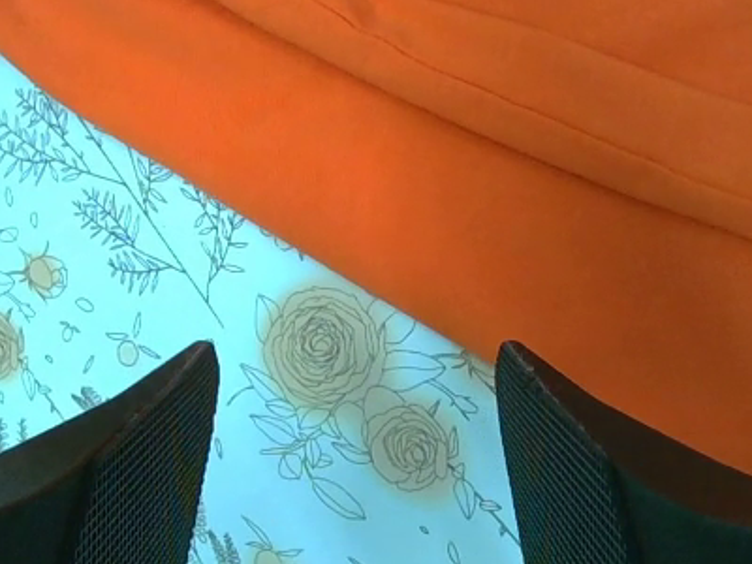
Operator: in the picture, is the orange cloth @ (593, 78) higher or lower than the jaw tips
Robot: Higher
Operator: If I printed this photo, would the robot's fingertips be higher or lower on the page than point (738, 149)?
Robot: Lower
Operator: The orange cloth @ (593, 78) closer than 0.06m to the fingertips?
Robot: No
